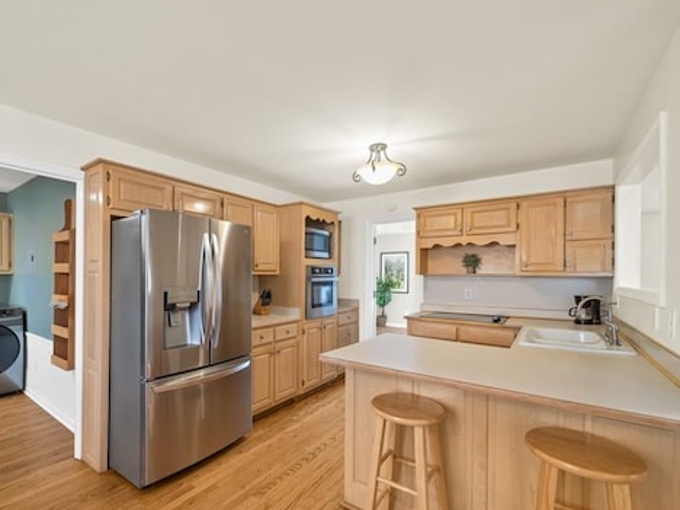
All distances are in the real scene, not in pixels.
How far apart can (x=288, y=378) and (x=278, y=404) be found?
276mm

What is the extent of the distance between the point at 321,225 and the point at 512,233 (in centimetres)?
206

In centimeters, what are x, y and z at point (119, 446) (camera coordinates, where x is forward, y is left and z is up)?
(207, 149, -130)

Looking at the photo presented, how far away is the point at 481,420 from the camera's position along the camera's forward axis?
1657 millimetres

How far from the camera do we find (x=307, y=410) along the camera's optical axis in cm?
334

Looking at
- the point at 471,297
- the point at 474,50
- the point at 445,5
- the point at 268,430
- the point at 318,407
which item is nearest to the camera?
the point at 445,5

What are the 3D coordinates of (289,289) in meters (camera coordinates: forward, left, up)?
(3.82, 0.60, -0.41)

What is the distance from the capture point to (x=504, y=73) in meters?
2.01

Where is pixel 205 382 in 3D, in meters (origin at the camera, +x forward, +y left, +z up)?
(2.31, 0.98, -0.93)

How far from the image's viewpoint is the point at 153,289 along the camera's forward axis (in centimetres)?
203

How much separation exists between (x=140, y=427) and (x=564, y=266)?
377 centimetres

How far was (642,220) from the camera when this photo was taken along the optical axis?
258cm

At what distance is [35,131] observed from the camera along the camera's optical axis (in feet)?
7.00

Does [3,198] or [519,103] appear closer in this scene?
[519,103]

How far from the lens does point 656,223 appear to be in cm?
220

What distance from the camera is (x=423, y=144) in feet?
9.83

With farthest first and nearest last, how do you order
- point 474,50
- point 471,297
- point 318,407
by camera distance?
point 471,297, point 318,407, point 474,50

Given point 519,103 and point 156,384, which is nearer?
point 156,384

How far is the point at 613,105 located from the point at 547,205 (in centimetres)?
123

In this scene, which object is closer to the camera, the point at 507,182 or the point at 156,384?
the point at 156,384

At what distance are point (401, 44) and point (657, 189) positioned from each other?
1.69 meters

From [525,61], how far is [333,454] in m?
2.74

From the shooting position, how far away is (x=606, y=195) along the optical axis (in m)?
3.37
